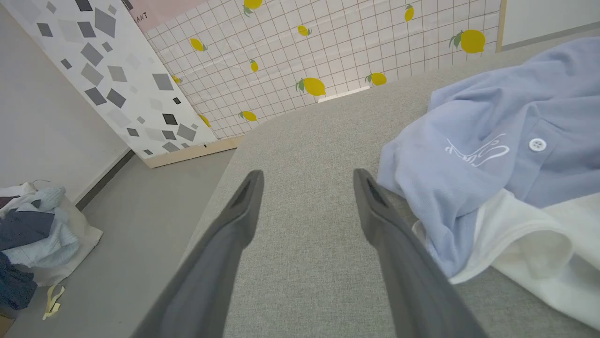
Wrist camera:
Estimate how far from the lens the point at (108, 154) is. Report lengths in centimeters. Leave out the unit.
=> 152.2
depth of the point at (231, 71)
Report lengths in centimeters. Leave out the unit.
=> 93.8
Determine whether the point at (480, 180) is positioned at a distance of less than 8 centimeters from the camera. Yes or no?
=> no
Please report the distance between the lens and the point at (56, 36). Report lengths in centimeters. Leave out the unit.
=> 89.3
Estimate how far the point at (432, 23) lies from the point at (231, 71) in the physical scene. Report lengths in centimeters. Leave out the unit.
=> 76.1
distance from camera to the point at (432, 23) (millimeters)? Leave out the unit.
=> 766
